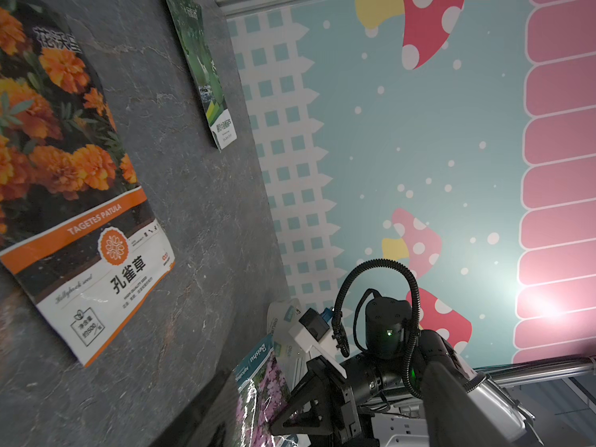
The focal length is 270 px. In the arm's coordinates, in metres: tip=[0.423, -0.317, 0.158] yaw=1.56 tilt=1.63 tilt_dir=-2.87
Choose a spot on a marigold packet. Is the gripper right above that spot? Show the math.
Marigold packet: at (39, 176)
Spot straight below the gripper: left of the picture
Offset right in the picture ≈ -0.100 m (measured in the arm's xy plane; from this camera angle, the point appears right of the landing spot)
Offset up in the picture ≈ 0.059 m
Picture right, in the arm's axes = (cos(yaw), sin(yaw)) = (cos(1.56), sin(1.56)) = (0.011, 1.000)
Picture up, in the arm's axes = (-sin(yaw), cos(yaw)) = (-1.000, 0.011)
Move = offset right × picture right + offset up × picture up = -0.100 × (0.011, 1.000) + 0.059 × (-1.000, 0.011) = (-0.060, -0.099) m
Goal = tip + move = (0.423, -0.317) + (-0.060, -0.099) = (0.363, -0.416) m
Distance to move = √((-0.060)² + (-0.099)²) = 0.116 m
Lined up (within 0.02 m)? 0.116 ≥ 0.02, so no
